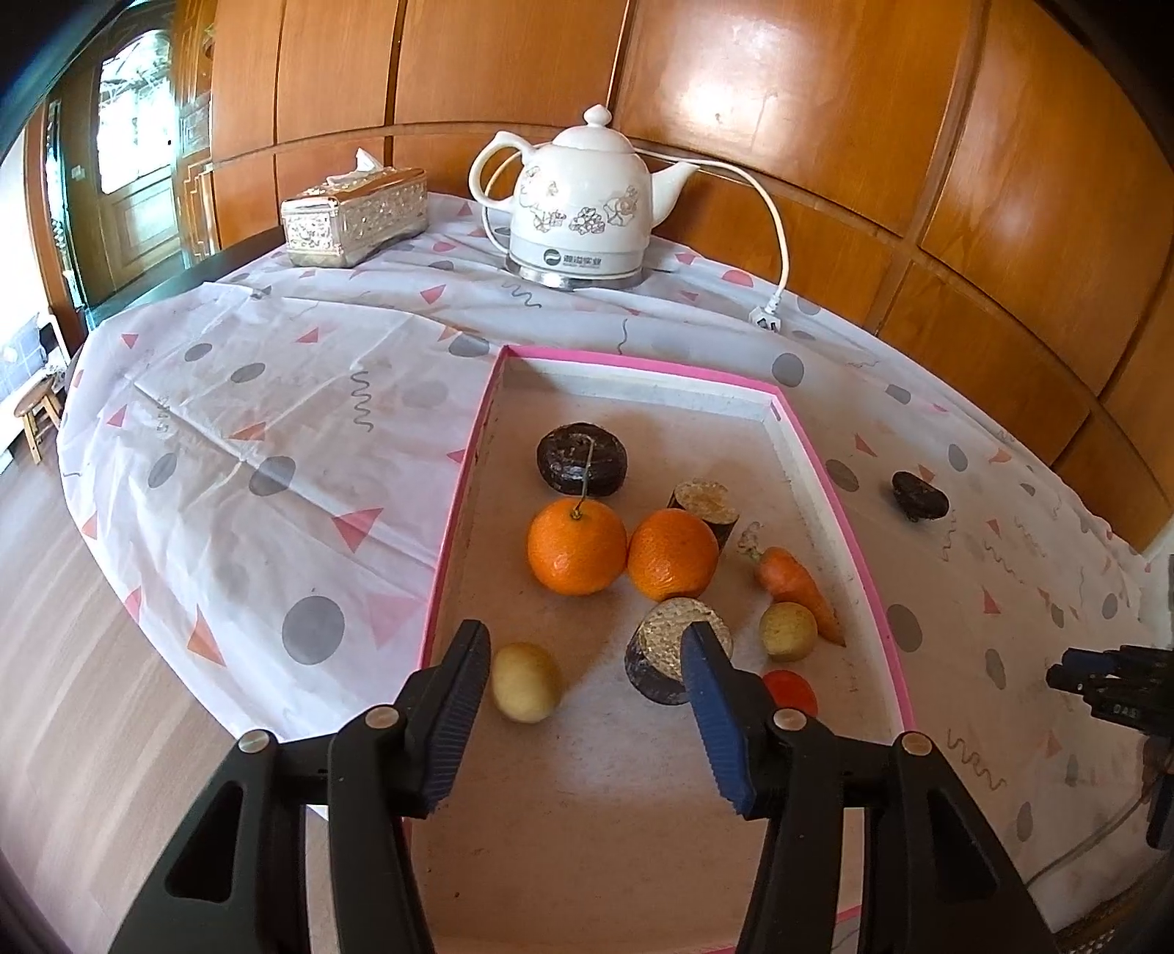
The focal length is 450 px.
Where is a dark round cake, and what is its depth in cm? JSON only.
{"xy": [582, 457], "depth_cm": 21.3}
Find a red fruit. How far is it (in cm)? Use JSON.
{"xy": [789, 690], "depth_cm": 14.9}
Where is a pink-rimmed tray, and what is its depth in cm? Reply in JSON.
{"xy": [770, 477], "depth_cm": 25.9}
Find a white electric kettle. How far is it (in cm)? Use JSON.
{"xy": [584, 210], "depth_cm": 35.3}
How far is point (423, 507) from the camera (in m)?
0.211
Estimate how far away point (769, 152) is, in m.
0.359
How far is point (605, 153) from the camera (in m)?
0.331
